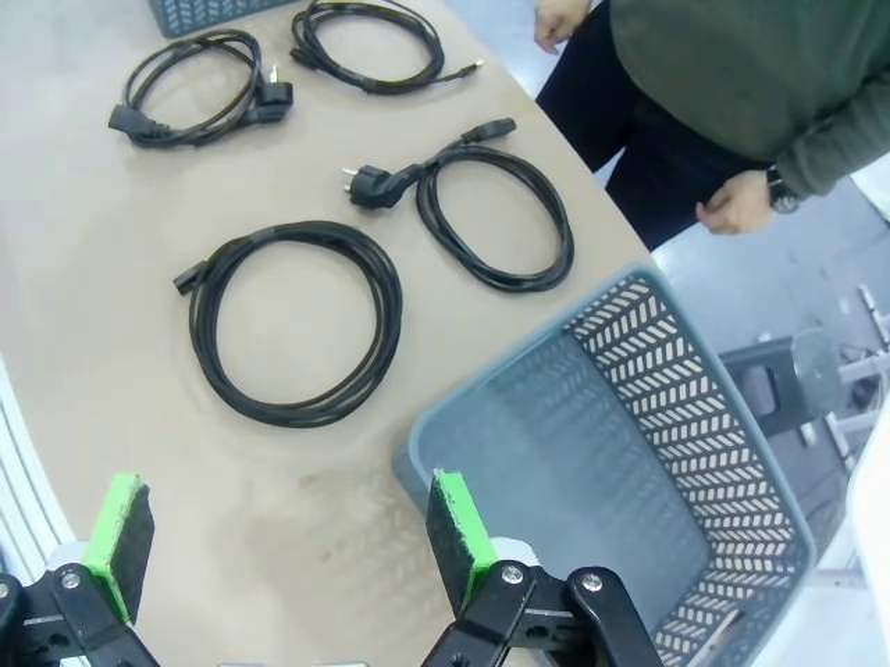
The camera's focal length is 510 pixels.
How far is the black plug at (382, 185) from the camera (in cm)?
46.8
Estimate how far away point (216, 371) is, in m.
0.383
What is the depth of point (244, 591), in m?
0.365
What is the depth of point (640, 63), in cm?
51.0
